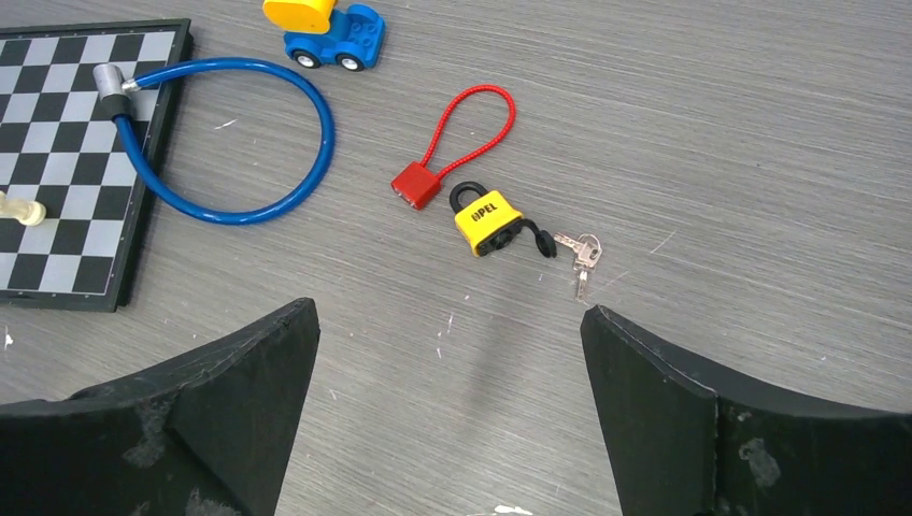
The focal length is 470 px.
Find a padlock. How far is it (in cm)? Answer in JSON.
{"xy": [488, 219], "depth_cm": 37.7}
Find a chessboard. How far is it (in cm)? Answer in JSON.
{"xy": [68, 257], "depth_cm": 43.5}
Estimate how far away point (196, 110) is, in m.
0.485
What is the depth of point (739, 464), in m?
0.067
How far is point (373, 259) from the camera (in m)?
0.412
